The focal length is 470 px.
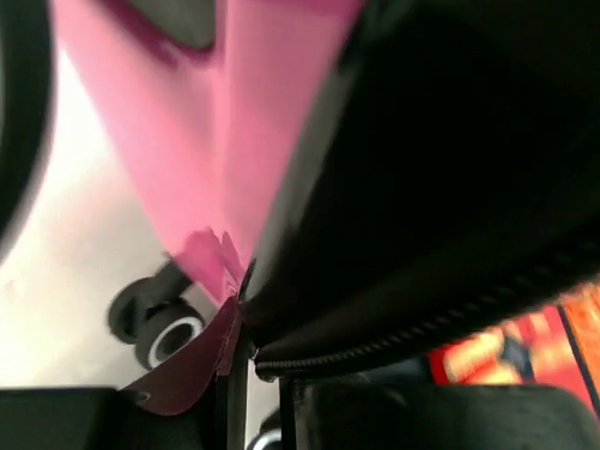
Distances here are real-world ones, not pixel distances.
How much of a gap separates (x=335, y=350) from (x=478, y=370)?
0.832ft

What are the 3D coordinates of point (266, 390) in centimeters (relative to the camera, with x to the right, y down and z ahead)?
(-3.0, 14.9, 41.1)

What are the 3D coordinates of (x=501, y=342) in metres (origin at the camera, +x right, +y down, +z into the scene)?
(0.133, 0.078, 0.309)

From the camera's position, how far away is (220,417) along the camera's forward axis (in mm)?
82

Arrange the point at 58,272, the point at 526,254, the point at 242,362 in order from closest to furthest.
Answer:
the point at 526,254, the point at 242,362, the point at 58,272

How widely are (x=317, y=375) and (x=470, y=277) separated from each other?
0.123 feet

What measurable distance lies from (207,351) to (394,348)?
0.041 metres

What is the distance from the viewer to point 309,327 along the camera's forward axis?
87 millimetres

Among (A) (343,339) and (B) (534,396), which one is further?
(A) (343,339)

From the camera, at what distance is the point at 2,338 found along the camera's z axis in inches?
15.32

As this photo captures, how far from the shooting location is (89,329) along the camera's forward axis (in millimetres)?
455

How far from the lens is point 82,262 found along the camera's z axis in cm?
42.7

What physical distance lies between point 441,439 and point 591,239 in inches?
1.26

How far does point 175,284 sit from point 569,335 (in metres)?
0.323

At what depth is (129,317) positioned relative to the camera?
43.8 centimetres

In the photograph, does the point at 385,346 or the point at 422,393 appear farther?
the point at 385,346

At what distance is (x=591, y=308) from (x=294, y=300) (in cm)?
30.4

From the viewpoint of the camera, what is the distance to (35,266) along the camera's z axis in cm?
39.2

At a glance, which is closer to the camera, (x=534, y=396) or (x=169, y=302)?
(x=534, y=396)

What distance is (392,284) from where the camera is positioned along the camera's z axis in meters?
0.069

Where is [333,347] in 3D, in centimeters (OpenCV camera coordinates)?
(0.6, 2.2, 8.5)

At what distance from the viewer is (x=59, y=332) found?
434 mm

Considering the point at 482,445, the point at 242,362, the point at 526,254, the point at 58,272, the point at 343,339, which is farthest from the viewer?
the point at 58,272
